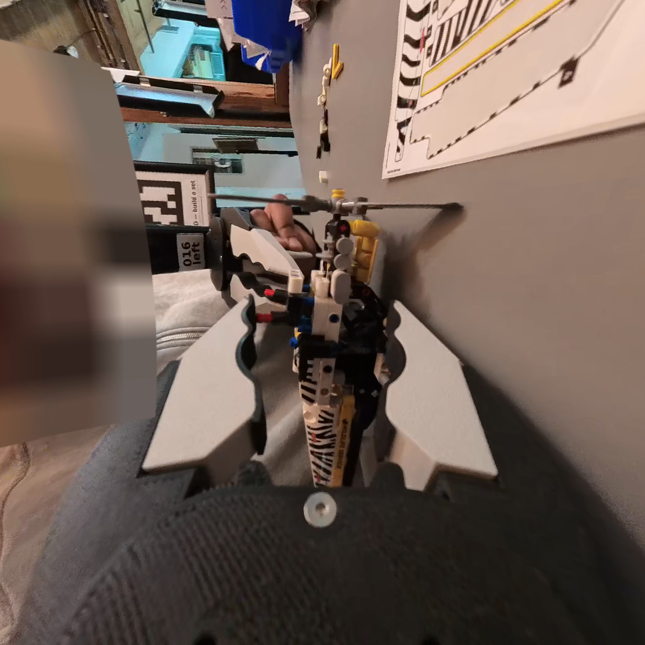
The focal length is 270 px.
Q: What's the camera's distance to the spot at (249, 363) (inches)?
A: Maybe 4.1in.
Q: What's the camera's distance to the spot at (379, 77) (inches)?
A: Maybe 6.5in.
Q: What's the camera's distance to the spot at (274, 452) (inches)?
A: Maybe 10.6in.
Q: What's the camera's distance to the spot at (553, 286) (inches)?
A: Maybe 2.8in.
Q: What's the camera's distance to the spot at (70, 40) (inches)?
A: Maybe 145.7in.
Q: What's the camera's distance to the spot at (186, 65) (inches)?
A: Maybe 196.5in.
